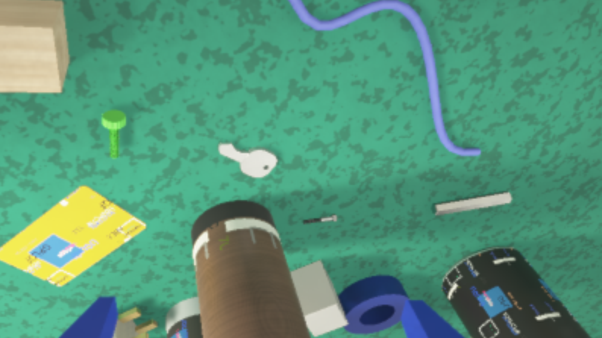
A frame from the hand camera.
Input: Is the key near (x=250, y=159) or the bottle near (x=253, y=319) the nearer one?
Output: bottle
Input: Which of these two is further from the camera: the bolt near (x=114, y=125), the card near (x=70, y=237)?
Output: card
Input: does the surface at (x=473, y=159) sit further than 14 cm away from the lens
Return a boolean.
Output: true
